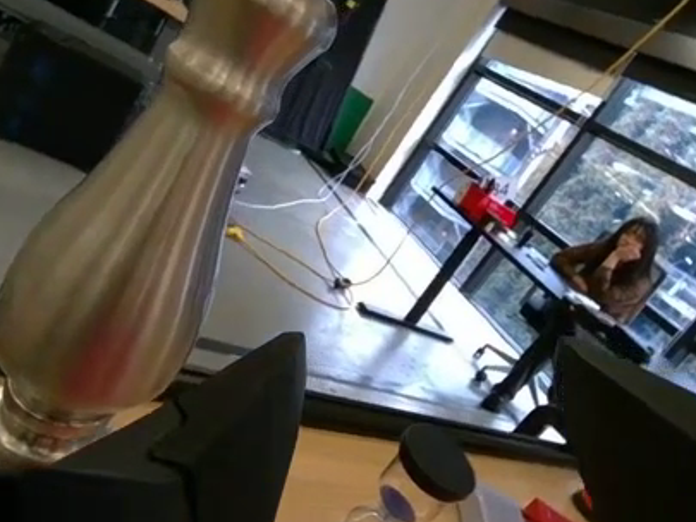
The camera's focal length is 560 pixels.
Looking through the camera, the spot at 279,280 is about 2.8 metres away.
The camera sees the spot at 425,321 at a depth of 3.5 metres.
The Euclidean distance from the spot at 415,493 to the spot at 279,280 measures 2.5 metres.
Between the spot at 48,48 and the spot at 210,502, the lens is nearest to the spot at 210,502.
The actual distance between the spot at 425,321 and the spot at 48,48 is close to 2.4 metres.
